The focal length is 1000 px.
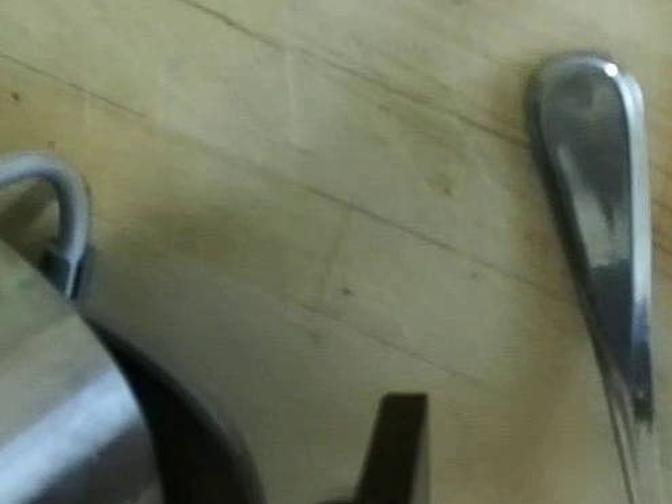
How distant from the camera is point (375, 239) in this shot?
19.0 centimetres

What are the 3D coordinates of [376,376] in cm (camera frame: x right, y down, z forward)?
(0.8, 2.5, 19.8)

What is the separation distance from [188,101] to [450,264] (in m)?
0.058

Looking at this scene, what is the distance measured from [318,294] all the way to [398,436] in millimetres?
63

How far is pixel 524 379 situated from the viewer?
0.188 metres

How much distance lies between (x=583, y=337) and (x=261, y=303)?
64 millimetres

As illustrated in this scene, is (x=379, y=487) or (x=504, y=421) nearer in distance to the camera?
(x=379, y=487)

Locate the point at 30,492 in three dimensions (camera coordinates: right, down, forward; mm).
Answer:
(-37, 30, 126)

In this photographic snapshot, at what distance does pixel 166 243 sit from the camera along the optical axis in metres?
0.205

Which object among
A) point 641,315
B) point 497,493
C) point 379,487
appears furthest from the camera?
point 497,493

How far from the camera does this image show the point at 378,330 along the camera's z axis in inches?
7.69

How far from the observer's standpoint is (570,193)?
0.175 metres

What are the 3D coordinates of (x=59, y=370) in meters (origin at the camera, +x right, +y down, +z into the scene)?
(-0.036, 0.016, 0.138)

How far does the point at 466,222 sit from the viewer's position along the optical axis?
7.21 inches

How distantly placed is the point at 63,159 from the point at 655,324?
0.391ft

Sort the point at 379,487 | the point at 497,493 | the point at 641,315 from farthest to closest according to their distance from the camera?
the point at 497,493, the point at 641,315, the point at 379,487

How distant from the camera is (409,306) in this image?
0.192m

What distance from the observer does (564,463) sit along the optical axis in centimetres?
19.0

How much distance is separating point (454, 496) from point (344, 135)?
76 mm

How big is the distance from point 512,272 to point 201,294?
0.209 feet

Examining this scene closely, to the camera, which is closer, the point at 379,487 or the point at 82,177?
the point at 379,487

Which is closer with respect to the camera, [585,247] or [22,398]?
[22,398]

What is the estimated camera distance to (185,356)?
21.1cm
